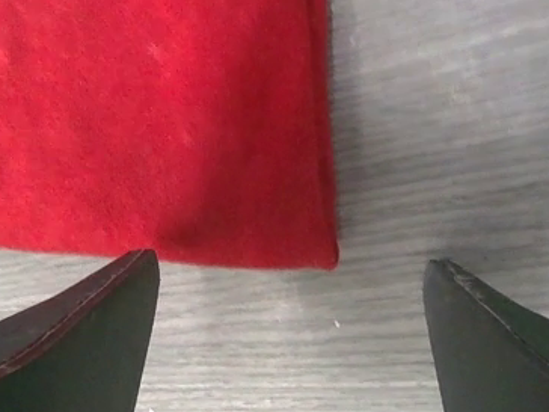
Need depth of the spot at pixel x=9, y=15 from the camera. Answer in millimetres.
From the viewpoint of this photo, the spot at pixel x=9, y=15 is 161 mm away.
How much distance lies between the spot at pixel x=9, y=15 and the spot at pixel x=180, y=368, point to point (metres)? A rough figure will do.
The spot at pixel x=9, y=15 and the spot at pixel x=180, y=368 sit about 0.11 m from each other.
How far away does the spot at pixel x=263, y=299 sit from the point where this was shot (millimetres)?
The camera is separated from the spot at pixel x=263, y=299 by 171 mm.
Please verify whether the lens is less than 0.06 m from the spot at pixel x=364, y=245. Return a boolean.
False
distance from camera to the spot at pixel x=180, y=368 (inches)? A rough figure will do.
The distance from the camera to the spot at pixel x=180, y=368 is 7 in.
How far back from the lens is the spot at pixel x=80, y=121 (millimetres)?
Seen from the camera, the spot at pixel x=80, y=121 lies at a depth of 162 mm.
